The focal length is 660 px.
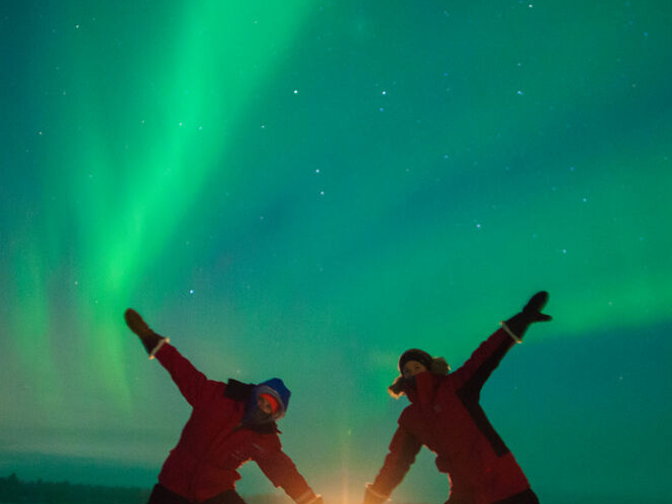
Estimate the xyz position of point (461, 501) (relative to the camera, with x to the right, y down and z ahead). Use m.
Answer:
(1.04, 2.11, 5.37)

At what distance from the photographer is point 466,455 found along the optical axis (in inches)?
209

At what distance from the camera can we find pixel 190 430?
5.68 meters

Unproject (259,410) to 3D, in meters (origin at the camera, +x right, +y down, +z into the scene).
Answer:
(-0.66, 1.41, 5.66)

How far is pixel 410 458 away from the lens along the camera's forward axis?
609 cm

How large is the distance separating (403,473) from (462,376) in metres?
1.25

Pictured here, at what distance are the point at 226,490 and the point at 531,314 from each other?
303 cm

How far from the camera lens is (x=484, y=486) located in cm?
519

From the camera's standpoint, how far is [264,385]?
5774 mm

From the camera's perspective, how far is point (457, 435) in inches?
212

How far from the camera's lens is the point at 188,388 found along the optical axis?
229 inches

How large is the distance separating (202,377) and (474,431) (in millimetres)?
2410

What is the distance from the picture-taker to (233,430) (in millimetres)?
5647

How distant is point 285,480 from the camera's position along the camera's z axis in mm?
5854

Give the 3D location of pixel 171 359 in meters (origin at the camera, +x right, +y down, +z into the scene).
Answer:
(-1.48, 1.01, 5.96)
